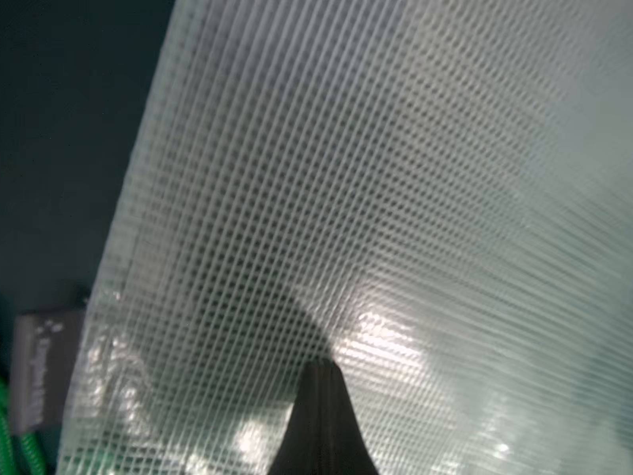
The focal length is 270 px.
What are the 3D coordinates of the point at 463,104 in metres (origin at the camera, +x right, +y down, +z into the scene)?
(0.045, -0.038, 0.079)

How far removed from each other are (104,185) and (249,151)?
0.126 ft

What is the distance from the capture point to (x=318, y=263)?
0.287 ft

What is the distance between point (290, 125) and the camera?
7.6cm

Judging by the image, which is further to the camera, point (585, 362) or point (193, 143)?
point (585, 362)

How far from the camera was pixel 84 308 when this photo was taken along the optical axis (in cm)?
7.8

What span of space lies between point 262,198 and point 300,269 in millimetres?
24

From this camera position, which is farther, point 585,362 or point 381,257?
point 585,362

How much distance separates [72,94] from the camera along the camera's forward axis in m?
0.067

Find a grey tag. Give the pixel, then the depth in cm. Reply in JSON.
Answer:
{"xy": [43, 369], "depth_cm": 8.1}

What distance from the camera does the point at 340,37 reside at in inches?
2.78

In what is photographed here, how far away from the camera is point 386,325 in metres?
0.096

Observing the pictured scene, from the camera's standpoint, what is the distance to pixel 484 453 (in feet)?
0.374

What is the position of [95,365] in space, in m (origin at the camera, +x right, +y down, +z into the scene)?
(-0.065, 0.035, 0.082)

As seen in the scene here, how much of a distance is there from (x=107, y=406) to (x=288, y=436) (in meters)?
0.060

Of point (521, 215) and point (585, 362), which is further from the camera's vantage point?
point (585, 362)

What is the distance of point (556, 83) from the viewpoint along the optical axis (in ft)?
0.265

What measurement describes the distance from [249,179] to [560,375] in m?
0.146
